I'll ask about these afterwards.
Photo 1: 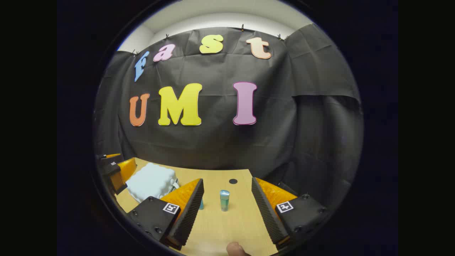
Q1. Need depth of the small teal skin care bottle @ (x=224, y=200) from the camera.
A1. 40.3 centimeters.

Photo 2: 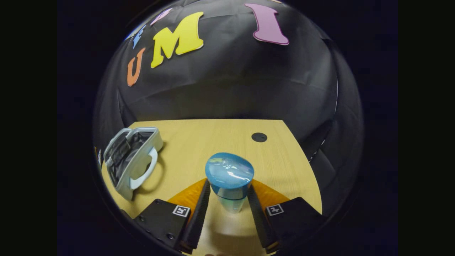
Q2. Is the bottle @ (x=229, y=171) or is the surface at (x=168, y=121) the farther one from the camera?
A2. The surface at (x=168, y=121) is deeper.

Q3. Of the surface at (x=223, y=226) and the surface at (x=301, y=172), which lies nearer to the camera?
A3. the surface at (x=223, y=226)

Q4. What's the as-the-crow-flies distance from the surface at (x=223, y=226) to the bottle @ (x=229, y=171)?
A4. Somewhere around 18.1 centimeters.

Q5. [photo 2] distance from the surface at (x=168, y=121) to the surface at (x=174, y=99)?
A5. Around 14.2 centimeters.

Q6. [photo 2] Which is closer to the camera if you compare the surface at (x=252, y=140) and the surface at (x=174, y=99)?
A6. The surface at (x=252, y=140) is nearer the lens.

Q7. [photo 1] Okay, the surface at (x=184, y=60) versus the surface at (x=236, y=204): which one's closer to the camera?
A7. I'd say the surface at (x=236, y=204).

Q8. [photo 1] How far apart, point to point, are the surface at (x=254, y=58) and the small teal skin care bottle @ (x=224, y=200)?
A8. Close to 99.7 centimeters.

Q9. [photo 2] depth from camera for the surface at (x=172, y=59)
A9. 40.8 centimeters.

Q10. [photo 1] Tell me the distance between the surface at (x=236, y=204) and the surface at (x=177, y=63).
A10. About 111.6 centimeters.

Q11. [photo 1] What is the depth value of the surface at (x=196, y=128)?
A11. 76.7 centimeters.

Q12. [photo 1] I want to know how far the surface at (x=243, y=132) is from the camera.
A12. That's 78.6 centimeters.

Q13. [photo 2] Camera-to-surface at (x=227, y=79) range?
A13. Estimated at 47.6 centimeters.

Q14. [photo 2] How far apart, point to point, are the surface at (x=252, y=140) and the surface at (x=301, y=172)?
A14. approx 20.4 centimeters

